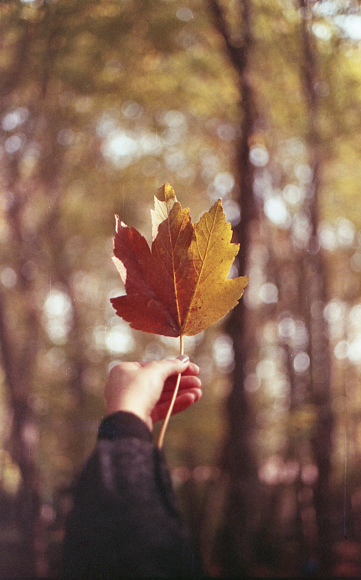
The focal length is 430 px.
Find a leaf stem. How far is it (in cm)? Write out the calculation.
Pixel: (171, 403)
Endpoints: (160, 448), (182, 334)
Span in pixels = √((182 - 160)² + (448 - 334)²) = 116 px
Real span ≈ 9.0 cm
Depth = focal length × real span / span in pixels = 430 × 9.0 / 116 = 33.4 cm
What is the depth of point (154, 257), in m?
0.37
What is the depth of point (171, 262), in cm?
36.5
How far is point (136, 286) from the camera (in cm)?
38.2
